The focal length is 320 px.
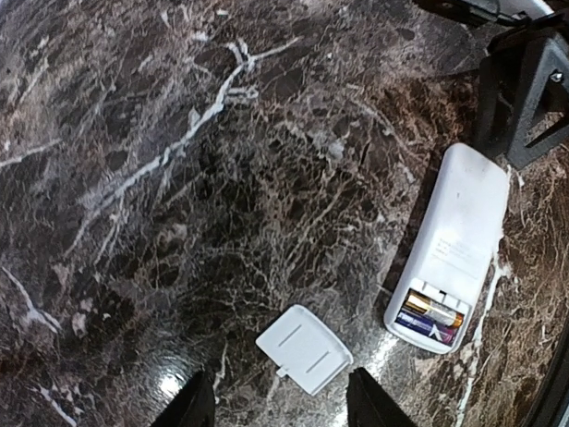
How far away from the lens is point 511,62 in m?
0.171

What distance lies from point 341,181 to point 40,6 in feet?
1.191

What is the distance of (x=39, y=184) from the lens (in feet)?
0.599

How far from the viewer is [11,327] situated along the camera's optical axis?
16.0 cm

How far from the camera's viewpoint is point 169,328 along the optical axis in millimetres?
171

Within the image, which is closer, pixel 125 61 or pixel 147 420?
pixel 147 420

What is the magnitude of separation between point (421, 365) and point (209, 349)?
13.3 centimetres

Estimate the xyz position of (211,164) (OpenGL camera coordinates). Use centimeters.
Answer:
(-4.6, 3.0, -19.3)

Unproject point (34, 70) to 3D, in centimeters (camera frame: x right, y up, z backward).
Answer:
(-22.3, 12.9, -20.2)

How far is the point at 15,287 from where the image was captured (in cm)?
16.6

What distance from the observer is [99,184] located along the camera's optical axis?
0.185 m

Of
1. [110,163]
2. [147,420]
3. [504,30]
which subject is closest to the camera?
[147,420]

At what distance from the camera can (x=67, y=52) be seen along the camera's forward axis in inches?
8.15

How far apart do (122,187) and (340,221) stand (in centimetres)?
14.0

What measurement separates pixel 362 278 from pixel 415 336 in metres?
0.048

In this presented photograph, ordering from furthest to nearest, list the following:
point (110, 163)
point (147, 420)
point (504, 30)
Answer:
point (504, 30) → point (110, 163) → point (147, 420)

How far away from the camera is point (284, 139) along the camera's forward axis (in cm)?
19.9

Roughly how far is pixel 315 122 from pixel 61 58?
227mm

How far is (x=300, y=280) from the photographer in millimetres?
182

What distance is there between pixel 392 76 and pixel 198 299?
206 mm

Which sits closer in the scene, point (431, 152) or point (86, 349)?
point (86, 349)

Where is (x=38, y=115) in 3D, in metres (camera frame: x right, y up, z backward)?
(-0.198, 0.080, -0.193)
